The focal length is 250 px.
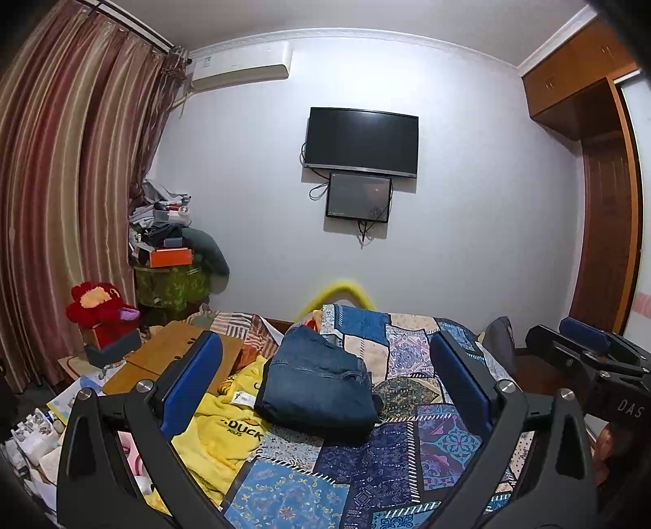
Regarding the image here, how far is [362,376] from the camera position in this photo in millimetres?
529

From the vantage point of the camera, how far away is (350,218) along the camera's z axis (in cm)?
152.9

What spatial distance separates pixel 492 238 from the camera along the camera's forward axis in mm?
1506

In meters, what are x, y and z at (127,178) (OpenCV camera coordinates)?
(-1.369, -0.579, 1.244)

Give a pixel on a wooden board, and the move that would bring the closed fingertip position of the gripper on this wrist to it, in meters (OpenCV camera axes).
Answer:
(175, 354), offset (-0.508, 0.273, 0.558)

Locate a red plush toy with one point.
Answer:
(100,307)

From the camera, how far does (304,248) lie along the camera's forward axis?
5.451ft

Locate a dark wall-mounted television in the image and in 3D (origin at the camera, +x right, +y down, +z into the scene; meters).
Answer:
(361, 140), at (0.225, -0.773, 1.445)

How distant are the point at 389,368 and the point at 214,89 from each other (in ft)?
7.310

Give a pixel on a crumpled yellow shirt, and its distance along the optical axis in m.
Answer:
(219, 431), 0.376 m

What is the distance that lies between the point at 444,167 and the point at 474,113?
55.8cm

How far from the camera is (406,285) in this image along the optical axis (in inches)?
64.15

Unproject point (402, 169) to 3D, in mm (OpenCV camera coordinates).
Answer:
(477, -588, 1450)

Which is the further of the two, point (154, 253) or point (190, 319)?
point (154, 253)

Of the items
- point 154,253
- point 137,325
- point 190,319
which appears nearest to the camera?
point 137,325

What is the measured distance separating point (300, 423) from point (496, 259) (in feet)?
5.666

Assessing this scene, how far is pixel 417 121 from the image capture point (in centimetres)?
138.1

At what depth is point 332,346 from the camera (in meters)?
0.638

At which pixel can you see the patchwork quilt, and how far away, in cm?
[407,459], 34.4 cm

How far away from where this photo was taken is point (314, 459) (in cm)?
38.7

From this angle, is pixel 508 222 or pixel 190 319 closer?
pixel 190 319

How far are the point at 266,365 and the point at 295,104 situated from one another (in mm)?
1647
